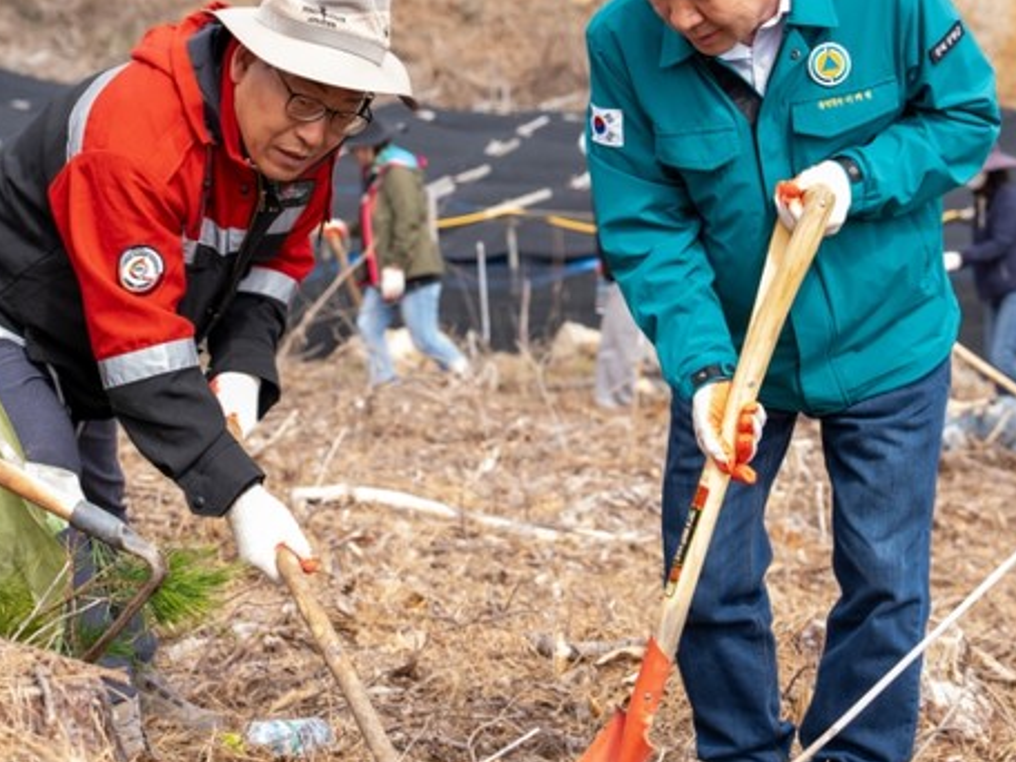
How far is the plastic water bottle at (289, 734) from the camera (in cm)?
328.7
